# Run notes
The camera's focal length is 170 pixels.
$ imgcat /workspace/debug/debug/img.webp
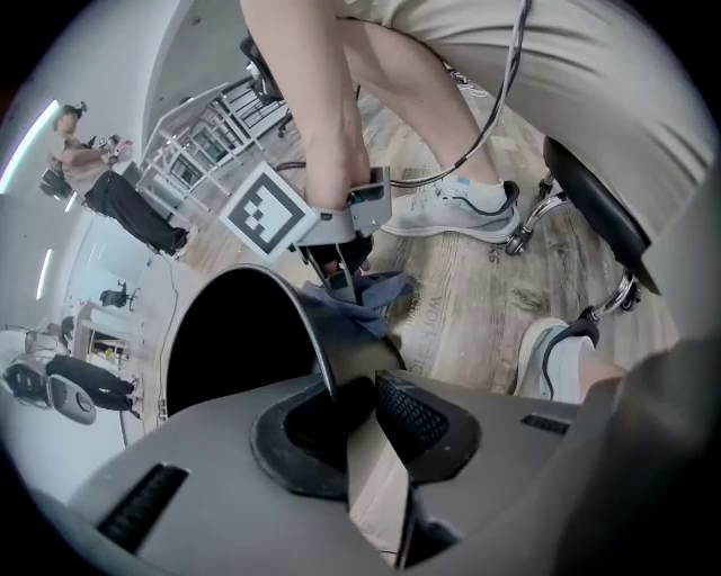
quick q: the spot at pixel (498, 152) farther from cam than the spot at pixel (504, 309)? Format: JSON {"value": true}
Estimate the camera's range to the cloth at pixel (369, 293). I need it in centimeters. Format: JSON {"value_cm": 23.1}
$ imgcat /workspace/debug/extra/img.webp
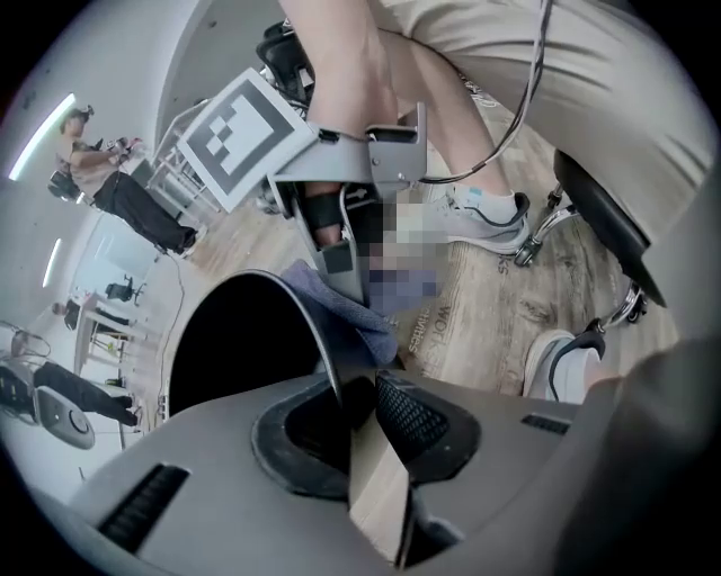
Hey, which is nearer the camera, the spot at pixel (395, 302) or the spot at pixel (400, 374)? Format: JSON {"value": "spot at pixel (400, 374)"}
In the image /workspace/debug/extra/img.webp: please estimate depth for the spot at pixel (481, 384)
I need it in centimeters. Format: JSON {"value_cm": 22.5}
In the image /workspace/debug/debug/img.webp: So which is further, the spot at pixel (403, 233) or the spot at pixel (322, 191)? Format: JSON {"value": "spot at pixel (403, 233)"}
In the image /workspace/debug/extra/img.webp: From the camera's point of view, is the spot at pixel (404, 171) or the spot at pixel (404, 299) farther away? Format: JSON {"value": "spot at pixel (404, 299)"}
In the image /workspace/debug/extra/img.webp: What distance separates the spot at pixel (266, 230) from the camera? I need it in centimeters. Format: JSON {"value_cm": 66.5}
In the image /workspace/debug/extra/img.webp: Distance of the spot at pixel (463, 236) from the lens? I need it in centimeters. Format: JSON {"value_cm": 31.1}
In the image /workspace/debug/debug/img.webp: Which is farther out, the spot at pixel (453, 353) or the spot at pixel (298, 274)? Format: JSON {"value": "spot at pixel (298, 274)"}
